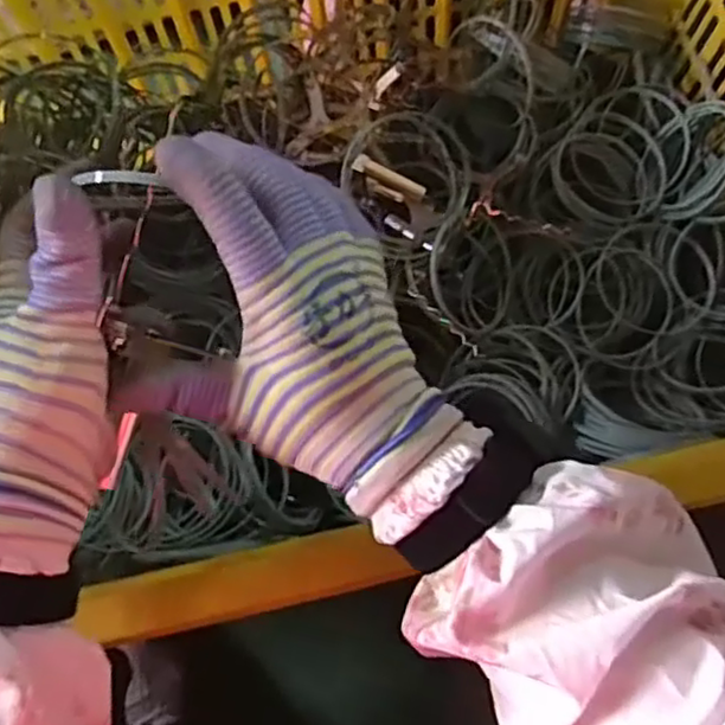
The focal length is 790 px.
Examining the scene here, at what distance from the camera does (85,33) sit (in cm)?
74.6

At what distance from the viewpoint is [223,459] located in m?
0.673

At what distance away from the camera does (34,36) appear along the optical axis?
0.730 meters

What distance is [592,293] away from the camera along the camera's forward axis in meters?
0.704

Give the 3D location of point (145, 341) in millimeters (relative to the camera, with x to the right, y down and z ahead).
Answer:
(-103, -10, 389)

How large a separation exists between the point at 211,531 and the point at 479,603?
1.301 feet

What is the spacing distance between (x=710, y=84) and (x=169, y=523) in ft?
2.102

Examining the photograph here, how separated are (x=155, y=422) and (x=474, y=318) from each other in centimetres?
30.0

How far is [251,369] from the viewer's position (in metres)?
0.346

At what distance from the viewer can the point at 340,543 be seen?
436 mm

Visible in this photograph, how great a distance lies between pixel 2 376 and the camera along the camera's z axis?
32.4 cm

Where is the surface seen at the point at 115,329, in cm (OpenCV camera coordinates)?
(-10.5, -1.4, 34.8)

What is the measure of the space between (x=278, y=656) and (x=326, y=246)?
1.666ft

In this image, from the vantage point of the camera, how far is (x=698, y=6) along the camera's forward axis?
0.742 m

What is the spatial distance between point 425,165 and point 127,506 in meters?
0.421

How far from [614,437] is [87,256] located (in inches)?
18.14

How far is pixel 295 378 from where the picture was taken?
1.107 feet

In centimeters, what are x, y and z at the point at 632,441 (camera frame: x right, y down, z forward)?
(22.2, 6.4, 62.9)
